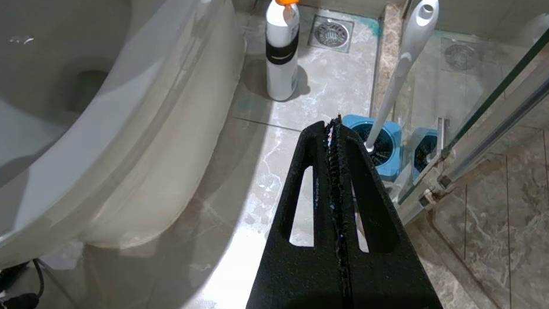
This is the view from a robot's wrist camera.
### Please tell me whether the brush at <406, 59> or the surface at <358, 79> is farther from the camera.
The surface at <358, 79>, by depth.

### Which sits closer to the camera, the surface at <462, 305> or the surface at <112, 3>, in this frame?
The surface at <112, 3>, I think.

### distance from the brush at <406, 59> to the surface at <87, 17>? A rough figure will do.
Roughly 446 millimetres.

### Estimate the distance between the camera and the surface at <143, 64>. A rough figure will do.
387 millimetres, roughly.

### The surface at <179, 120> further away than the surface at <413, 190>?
yes

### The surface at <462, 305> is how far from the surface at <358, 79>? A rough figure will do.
roughly 509 millimetres

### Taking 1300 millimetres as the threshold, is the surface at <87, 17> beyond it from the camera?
no

